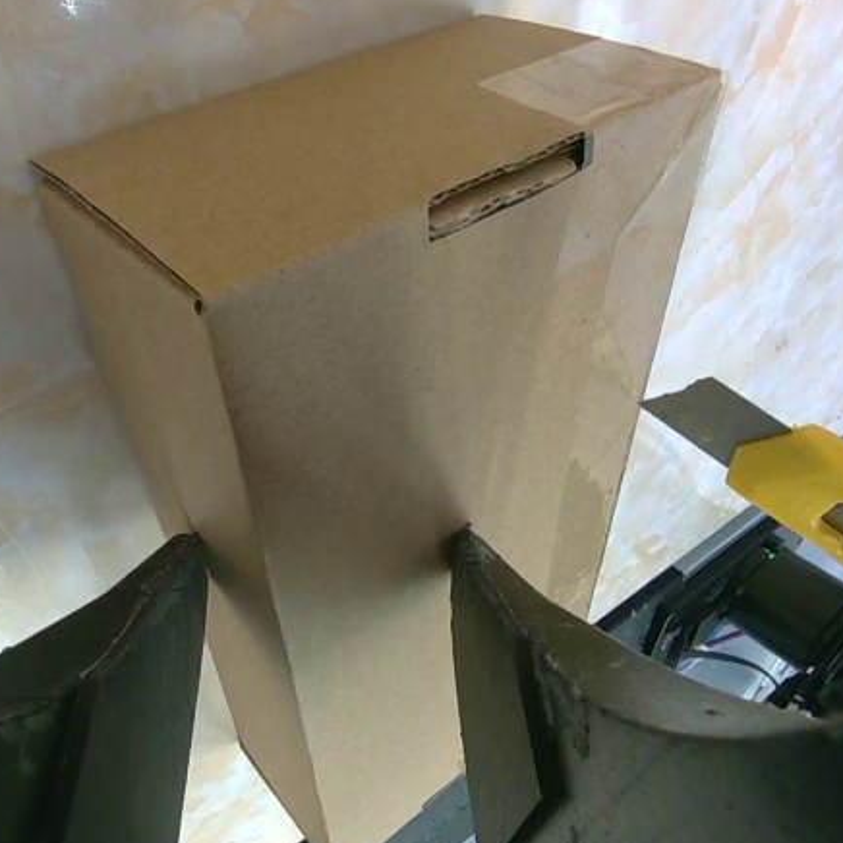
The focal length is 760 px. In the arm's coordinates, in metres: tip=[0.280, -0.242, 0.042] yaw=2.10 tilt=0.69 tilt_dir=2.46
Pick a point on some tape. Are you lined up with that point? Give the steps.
Tape: pixel (567, 72)
Going straight down, the gripper lands at: (326, 552)
Error right in the image ~ 0.040 m
Error up in the image ~ 0.083 m
Image right, in the arm's axes = (cos(yaw), sin(yaw)) = (cos(2.10), sin(2.10)) = (-0.505, 0.863)
Image up, in the arm's axes = (-sin(yaw), cos(yaw)) = (-0.863, -0.505)
Move = error right * image right + error up * image up = 0.040 * (-0.505, 0.863) + 0.083 * (-0.863, -0.505) = (-0.092, -0.007) m
Target = tip + move = (0.280, -0.242) + (-0.092, -0.007) = (0.188, -0.249) m
Distance to move = sqrt((-0.092)**2 + (-0.007)**2) = 0.092 m
Lined up (within 0.02 m)? 0.092 >= 0.02, so no
